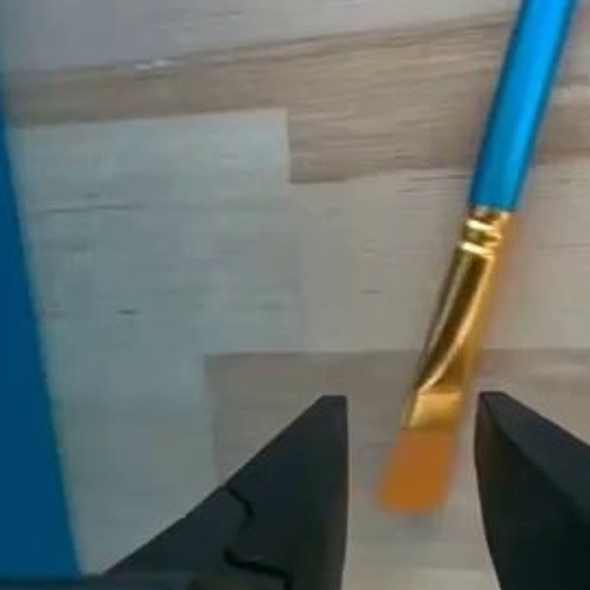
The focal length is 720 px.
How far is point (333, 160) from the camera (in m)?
0.126
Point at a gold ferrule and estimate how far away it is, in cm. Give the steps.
Pixel: (464, 296)
Edges: (432, 424), (489, 208)
Apparent span = √((489 − 432)² + (424 − 208)²) = 223 px
Real span ≈ 4.0 cm
Distance from the camera = focal length × real span / apparent span = 720 × 4.0 / 223 = 12.9 cm
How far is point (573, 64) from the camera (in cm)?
11.6
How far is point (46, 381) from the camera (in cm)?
14.6
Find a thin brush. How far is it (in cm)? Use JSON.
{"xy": [420, 459], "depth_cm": 13.3}
